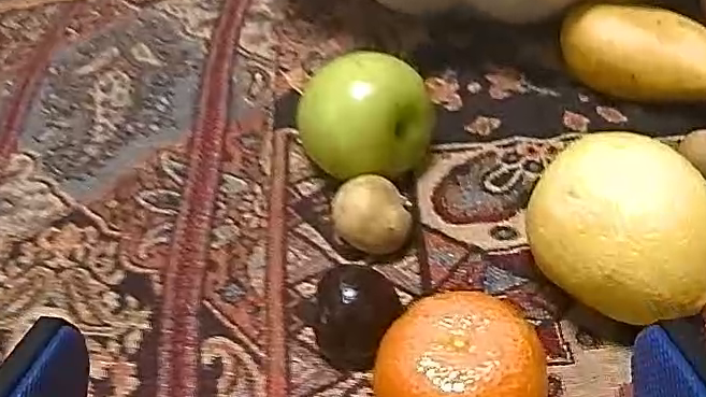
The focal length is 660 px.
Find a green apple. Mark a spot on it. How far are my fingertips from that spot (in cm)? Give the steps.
Where the fingertips would meet: at (360, 305), depth ≈ 13.1 cm
Green apple: at (365, 114), depth ≈ 22.3 cm
Ahead = object depth − fingertip depth = 22.3 − 13.1 = 9.2 cm
Right of the fingertips ≈ 0.2 cm
Down from the fingertips ≈ -4.1 cm
Straight-line distance = √(ahead² + right² + down²) = √(9.2² + 0.2² + (-4.1)²) = 10.1 cm
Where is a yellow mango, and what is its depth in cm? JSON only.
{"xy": [648, 52], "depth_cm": 24.5}
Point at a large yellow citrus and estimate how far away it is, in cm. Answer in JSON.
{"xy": [627, 227], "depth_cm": 16.7}
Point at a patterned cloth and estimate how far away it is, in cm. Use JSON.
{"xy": [175, 222], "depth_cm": 23.7}
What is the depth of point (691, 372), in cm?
8.8
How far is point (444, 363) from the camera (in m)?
0.15
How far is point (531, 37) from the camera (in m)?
0.30
